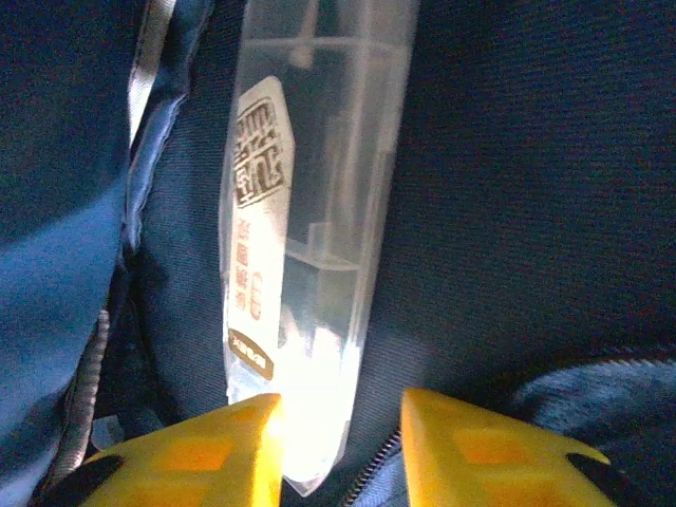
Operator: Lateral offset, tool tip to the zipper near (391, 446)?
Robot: 0.5 in to the right
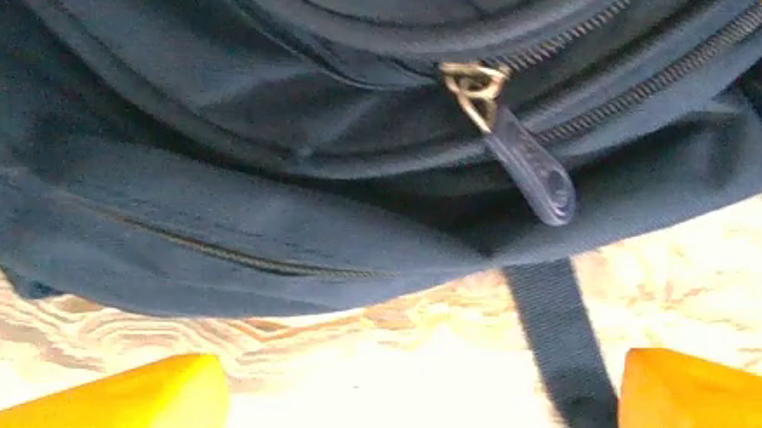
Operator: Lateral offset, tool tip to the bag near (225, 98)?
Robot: 1.8 in to the left
